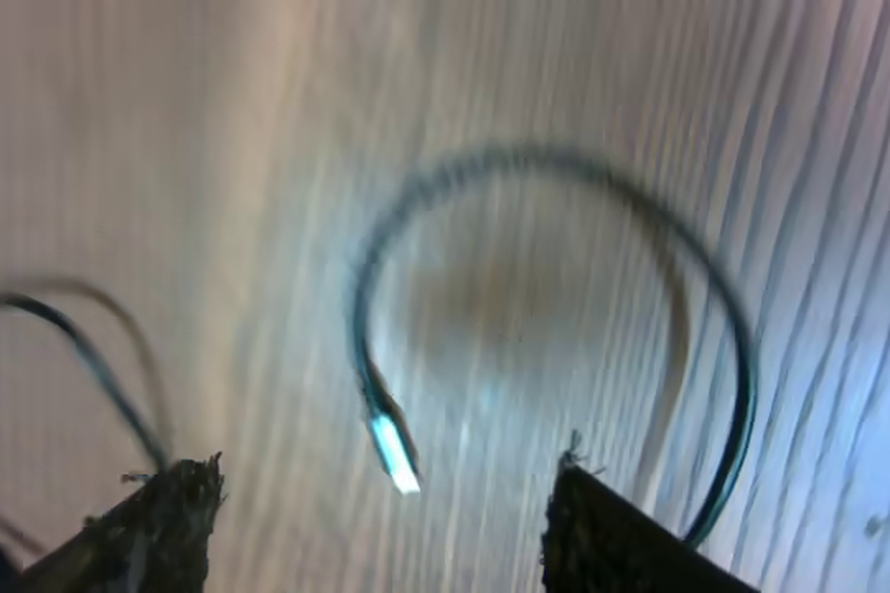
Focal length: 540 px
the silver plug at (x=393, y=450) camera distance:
18.8 cm.
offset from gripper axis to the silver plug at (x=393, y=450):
0.2 cm right; 5.7 cm down.
